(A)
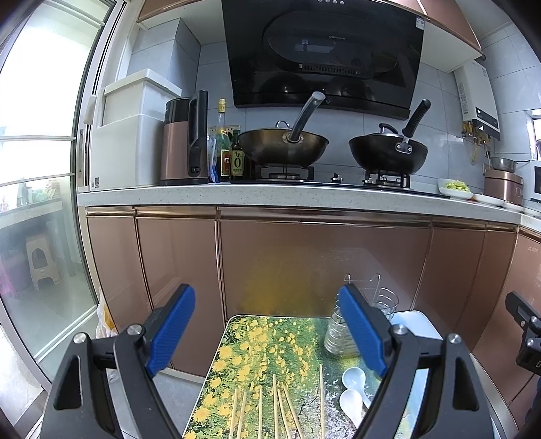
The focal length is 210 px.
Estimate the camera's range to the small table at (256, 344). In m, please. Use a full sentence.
The distance from the camera to the small table at (256, 344) is 0.439 m.

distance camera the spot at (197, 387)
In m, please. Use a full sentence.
Seen from the camera, the spot at (197, 387) lies at a depth of 0.661 m.

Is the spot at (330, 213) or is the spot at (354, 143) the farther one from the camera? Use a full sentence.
Between the spot at (330, 213) and the spot at (354, 143), the one lying at greater depth is the spot at (354, 143).

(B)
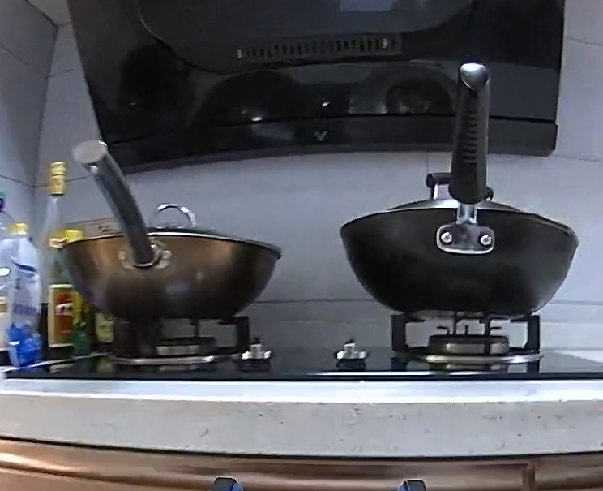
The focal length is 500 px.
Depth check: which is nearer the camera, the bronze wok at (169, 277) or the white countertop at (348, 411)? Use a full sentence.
Of the bronze wok at (169, 277) and the white countertop at (348, 411), the shallower in depth is the white countertop.

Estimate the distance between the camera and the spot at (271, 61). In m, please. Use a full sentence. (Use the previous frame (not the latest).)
From where the picture was taken, the spot at (271, 61) is about 0.742 m away.

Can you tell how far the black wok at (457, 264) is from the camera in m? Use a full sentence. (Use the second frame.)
From where the picture was taken, the black wok at (457, 264) is about 0.541 m away.

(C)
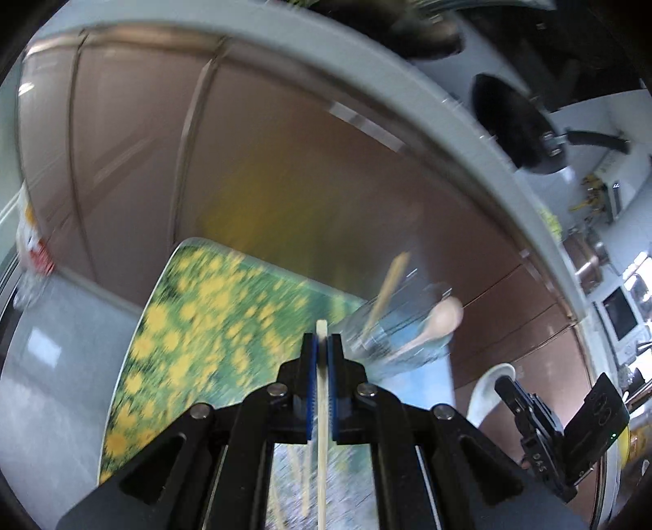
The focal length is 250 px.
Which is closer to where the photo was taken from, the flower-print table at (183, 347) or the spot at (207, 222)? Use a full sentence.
Of the flower-print table at (183, 347) and the spot at (207, 222), the lower depth value goes to the flower-print table at (183, 347).

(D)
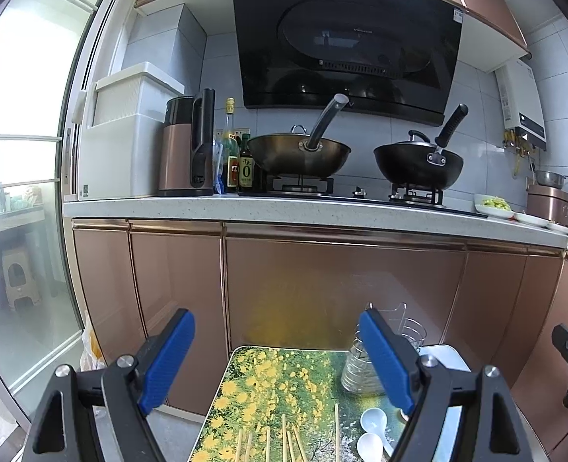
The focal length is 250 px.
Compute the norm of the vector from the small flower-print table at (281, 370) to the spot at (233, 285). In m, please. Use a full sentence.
The Euclidean distance from the small flower-print table at (281, 370) to the spot at (233, 285) measures 0.218 m.

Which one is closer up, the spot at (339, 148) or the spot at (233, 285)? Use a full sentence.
In this photo, of the spot at (339, 148) and the spot at (233, 285), the one closer to the camera is the spot at (233, 285).

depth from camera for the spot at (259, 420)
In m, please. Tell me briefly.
The depth of the spot at (259, 420) is 0.329 m.

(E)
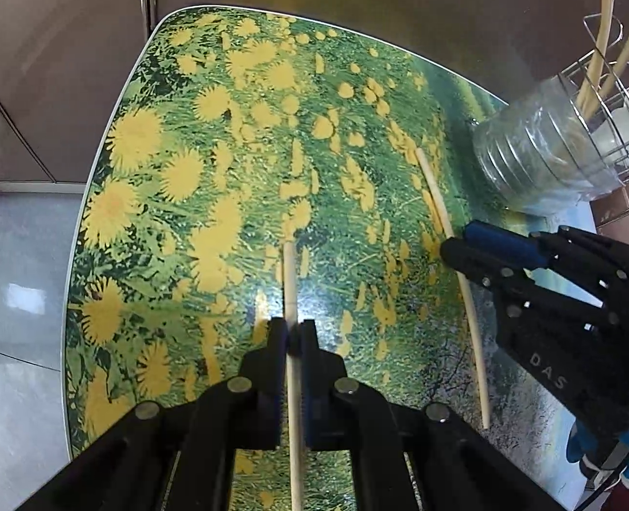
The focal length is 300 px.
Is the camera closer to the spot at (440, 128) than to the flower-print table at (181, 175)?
no

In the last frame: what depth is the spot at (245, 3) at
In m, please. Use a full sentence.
The range from the camera to the spot at (245, 3) is 0.177 m.

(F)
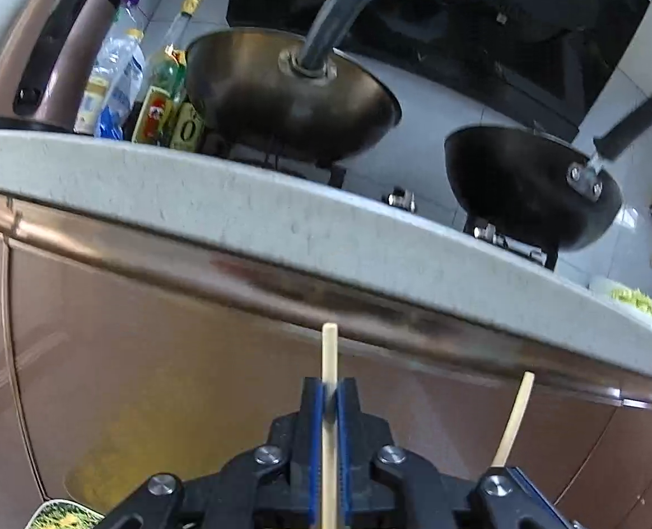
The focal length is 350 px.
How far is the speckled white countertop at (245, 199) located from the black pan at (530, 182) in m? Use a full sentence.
The actual distance between the speckled white countertop at (245, 199) and the black pan at (530, 182) is close to 0.393 m.

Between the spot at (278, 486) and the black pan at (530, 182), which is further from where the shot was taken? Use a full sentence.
Given the black pan at (530, 182) and the spot at (278, 486), the farther one from the lens is the black pan at (530, 182).

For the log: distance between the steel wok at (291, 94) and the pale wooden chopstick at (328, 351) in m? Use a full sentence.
A string stretched from the steel wok at (291, 94) to the pale wooden chopstick at (328, 351) would measure 0.327 m.

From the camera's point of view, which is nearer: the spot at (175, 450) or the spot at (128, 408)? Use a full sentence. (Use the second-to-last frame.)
Of the spot at (175, 450) and the spot at (128, 408), the one in front from the camera's view is the spot at (175, 450).

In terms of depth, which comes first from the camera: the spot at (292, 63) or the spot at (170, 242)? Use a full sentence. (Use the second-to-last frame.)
Looking at the spot at (292, 63) and the spot at (170, 242), what sits nearer the lens is the spot at (170, 242).

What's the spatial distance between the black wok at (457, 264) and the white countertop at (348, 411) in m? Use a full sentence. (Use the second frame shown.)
The Euclidean distance from the black wok at (457, 264) to the white countertop at (348, 411) measures 0.254 m.

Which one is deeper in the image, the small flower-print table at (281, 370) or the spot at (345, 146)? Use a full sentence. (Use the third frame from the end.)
In terms of distance to the camera, between the spot at (345, 146) and the small flower-print table at (281, 370) the larger belongs to the spot at (345, 146).

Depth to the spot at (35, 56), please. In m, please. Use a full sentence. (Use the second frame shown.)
The camera sees the spot at (35, 56) at a depth of 1.064 m.

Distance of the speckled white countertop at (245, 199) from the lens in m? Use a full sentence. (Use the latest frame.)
The range from the camera to the speckled white countertop at (245, 199) is 0.180 m.

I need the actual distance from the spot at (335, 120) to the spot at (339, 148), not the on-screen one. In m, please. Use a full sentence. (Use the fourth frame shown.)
The spot at (339, 148) lies at a distance from the spot at (335, 120) of about 0.418 m.

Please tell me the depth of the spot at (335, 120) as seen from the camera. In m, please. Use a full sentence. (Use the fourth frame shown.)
The distance between the camera and the spot at (335, 120) comes out to 0.980 m.

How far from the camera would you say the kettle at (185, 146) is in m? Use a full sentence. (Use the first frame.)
Looking through the camera, the kettle at (185, 146) is about 0.525 m away.

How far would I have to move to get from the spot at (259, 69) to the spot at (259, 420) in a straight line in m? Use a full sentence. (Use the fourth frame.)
The straight-line distance between the spot at (259, 69) and the spot at (259, 420) is 1.083 m.

